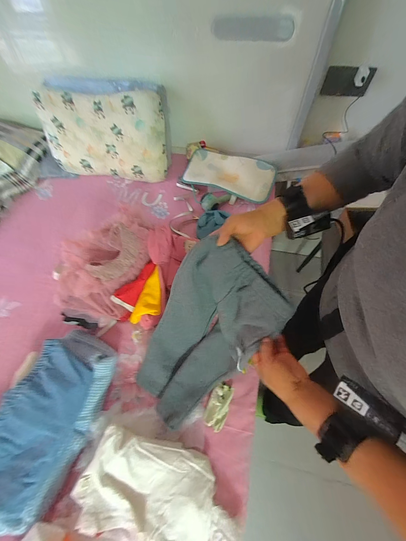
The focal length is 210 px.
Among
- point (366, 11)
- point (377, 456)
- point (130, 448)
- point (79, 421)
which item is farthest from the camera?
point (366, 11)

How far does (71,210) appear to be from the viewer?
3.236 feet

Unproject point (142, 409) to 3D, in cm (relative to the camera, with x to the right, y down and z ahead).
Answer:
(-16.4, 37.8, 56.3)

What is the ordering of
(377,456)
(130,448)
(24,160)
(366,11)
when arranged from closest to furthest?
1. (377,456)
2. (130,448)
3. (366,11)
4. (24,160)

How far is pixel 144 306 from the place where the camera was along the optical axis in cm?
65.0

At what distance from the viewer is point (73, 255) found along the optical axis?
2.020 feet

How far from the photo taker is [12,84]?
917 millimetres

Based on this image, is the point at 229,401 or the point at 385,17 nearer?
the point at 229,401

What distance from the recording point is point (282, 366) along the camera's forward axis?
33.7 cm

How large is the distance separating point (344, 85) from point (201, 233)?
2.800ft

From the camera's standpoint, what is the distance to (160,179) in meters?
1.025

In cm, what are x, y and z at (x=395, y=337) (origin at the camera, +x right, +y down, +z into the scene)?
(16.4, 5.7, 17.7)

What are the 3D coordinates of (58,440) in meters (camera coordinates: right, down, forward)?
(-0.353, 0.417, 0.508)

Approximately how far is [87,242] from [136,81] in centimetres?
72.5

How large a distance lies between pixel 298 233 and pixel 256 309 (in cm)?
15.1

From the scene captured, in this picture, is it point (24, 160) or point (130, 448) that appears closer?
point (130, 448)

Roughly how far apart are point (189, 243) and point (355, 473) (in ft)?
2.173

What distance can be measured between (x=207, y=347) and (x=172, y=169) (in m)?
0.852

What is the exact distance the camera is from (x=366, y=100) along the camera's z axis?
844 mm

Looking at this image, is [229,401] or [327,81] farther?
[327,81]

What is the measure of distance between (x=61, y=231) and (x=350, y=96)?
1.383 m

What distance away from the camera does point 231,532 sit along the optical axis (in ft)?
1.493

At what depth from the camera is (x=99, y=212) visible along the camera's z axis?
0.961 meters
